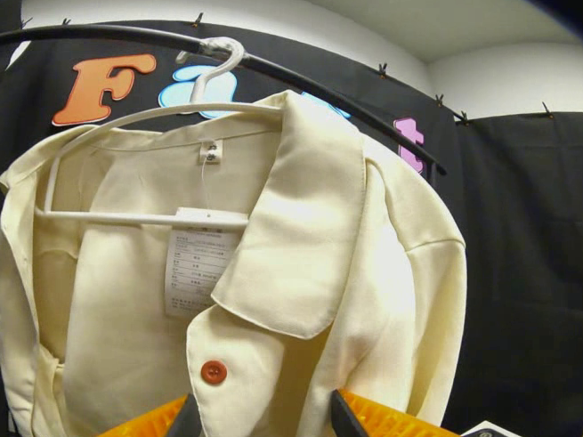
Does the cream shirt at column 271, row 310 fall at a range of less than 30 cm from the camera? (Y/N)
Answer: Y
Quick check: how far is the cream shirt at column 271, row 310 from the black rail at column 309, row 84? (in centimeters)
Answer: 27
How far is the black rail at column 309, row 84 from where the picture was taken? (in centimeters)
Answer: 29
